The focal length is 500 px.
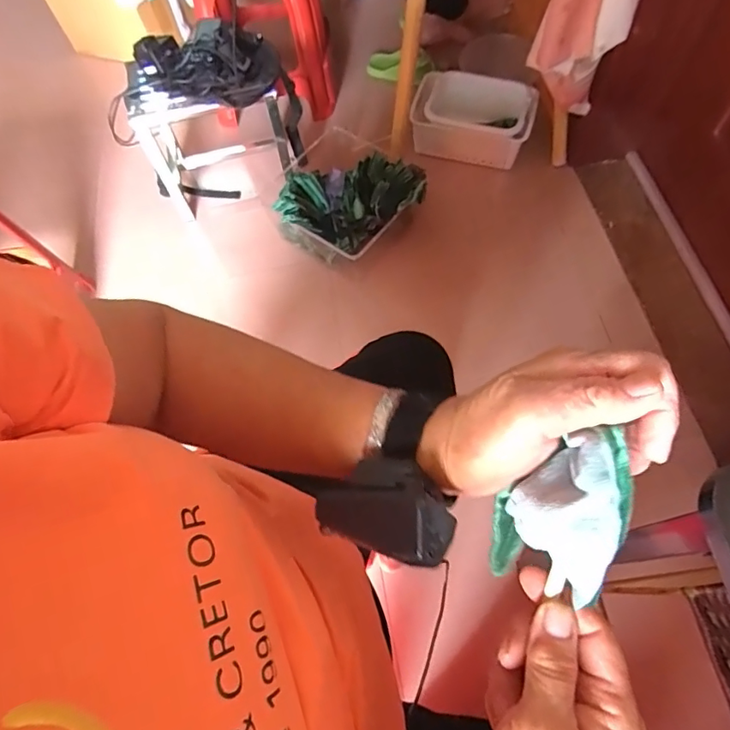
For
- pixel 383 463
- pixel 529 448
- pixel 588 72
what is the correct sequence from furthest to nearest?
pixel 588 72, pixel 383 463, pixel 529 448

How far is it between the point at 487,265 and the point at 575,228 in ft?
0.769

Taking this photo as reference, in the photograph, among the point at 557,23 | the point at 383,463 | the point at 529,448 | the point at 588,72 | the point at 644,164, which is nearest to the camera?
the point at 529,448

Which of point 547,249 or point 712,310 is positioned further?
point 547,249

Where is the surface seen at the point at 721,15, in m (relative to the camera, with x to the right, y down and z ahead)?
(0.711, -0.697, 1.000)

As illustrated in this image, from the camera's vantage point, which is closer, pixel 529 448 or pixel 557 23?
pixel 529 448

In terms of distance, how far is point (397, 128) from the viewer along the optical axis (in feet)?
4.349

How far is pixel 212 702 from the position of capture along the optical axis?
0.556 feet

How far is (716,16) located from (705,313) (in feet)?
1.945

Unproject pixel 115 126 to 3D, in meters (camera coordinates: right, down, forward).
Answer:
(-0.556, -0.531, 1.114)

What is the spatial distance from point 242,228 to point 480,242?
0.655 meters

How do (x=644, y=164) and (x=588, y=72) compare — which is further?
(x=644, y=164)

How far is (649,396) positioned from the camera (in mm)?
212

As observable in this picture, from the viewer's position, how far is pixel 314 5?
132.3 centimetres

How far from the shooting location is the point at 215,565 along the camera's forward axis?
19.2 centimetres

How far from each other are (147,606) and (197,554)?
24mm

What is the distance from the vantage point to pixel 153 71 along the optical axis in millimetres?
1112

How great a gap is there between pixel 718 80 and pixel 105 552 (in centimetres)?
144.9

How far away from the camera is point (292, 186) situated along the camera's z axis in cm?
113.2

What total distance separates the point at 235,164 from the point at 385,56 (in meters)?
0.594

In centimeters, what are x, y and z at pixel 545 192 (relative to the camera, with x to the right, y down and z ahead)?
(48.6, -46.6, 135.0)

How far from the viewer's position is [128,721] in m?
0.150

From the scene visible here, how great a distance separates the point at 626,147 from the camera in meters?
1.314
